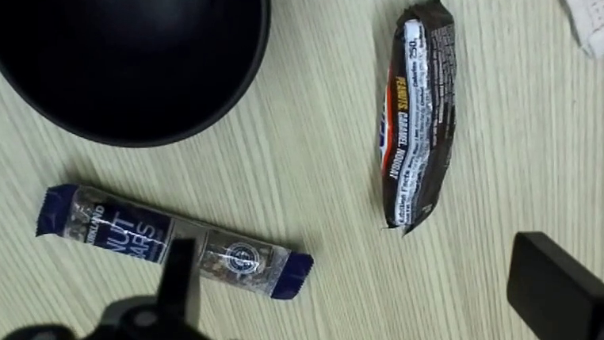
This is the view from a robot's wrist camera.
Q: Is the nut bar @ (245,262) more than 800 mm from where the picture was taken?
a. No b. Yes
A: a.
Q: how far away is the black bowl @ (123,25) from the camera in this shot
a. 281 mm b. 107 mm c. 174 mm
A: a.
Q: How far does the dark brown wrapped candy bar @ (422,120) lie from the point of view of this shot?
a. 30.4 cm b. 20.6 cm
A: a.
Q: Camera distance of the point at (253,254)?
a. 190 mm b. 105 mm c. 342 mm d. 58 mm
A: c.
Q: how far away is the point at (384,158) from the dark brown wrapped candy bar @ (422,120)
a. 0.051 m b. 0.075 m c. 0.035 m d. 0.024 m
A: c.
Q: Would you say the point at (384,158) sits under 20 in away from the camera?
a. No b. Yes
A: b.
